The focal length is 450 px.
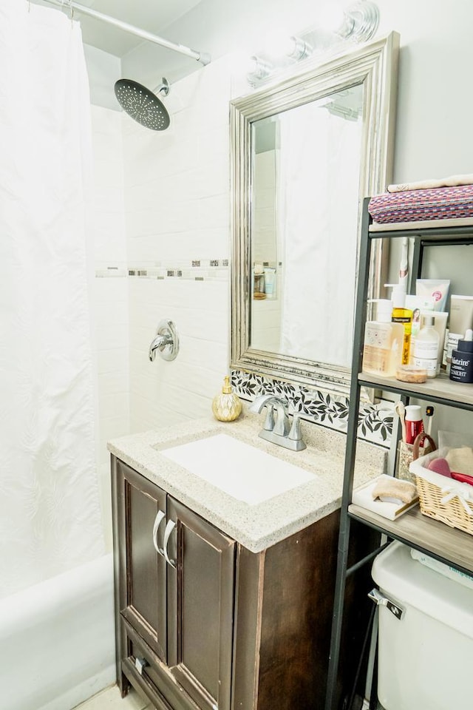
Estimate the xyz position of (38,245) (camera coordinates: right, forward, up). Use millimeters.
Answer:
(-620, 1413, 344)

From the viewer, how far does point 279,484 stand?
133 cm

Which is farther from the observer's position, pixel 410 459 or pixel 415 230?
pixel 410 459

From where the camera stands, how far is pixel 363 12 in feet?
3.83

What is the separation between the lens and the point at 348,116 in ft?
4.12

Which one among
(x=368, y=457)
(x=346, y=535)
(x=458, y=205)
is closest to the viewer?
(x=458, y=205)

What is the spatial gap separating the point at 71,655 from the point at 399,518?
46.4 inches

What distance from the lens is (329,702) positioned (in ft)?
3.76

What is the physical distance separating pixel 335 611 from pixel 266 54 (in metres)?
1.60

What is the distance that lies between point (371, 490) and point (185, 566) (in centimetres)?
53

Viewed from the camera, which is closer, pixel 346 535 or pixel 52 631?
pixel 346 535

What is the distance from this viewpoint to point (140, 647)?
1.43 meters

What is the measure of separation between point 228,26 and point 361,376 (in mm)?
1365

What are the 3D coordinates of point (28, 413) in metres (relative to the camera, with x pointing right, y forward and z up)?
(-0.67, 1.45, -0.19)

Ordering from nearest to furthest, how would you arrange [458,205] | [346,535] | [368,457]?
[458,205]
[346,535]
[368,457]

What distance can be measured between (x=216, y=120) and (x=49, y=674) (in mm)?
1958

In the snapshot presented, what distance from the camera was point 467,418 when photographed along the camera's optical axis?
111 centimetres

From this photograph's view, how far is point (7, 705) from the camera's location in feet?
4.42

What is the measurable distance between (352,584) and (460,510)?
48cm

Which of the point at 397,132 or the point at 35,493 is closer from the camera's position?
the point at 397,132

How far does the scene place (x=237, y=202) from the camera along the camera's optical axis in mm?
1596

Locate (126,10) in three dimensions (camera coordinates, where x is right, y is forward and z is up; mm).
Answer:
(-439, 1791, 1367)

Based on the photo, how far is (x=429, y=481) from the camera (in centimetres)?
97
